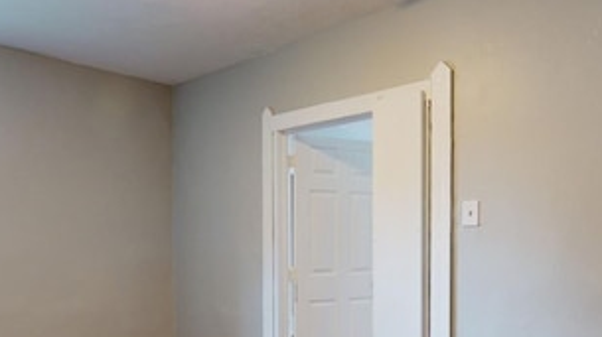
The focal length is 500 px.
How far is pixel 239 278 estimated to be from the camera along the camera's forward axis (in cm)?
362

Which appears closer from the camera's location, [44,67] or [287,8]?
[287,8]

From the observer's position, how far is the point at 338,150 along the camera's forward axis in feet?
12.0

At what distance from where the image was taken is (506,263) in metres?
2.31

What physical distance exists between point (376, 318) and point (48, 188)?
7.89ft

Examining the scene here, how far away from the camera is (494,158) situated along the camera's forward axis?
7.91 ft

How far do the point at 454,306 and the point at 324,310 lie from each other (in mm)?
1192

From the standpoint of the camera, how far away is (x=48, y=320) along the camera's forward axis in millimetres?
3352

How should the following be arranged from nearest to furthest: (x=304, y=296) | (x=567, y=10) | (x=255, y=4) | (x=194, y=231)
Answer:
1. (x=567, y=10)
2. (x=255, y=4)
3. (x=304, y=296)
4. (x=194, y=231)

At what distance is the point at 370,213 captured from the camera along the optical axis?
12.4 ft

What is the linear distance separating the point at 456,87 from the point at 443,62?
0.16m

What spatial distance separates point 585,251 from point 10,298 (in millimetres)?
3349

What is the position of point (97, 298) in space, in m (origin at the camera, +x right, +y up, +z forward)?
(-1.52, -0.98, 3.63)

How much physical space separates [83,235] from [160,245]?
2.11ft

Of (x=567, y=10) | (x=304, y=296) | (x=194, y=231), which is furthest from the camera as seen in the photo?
(x=194, y=231)

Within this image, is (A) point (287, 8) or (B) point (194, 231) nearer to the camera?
(A) point (287, 8)

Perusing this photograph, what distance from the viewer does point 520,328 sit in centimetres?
224

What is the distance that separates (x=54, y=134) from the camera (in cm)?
356

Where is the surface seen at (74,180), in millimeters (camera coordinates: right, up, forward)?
(-1635, -104, 3624)

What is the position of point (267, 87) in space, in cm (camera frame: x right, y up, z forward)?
(-23, 53, 354)

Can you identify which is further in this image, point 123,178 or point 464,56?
point 123,178

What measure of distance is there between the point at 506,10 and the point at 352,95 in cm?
91

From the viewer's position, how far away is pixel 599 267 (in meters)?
2.07
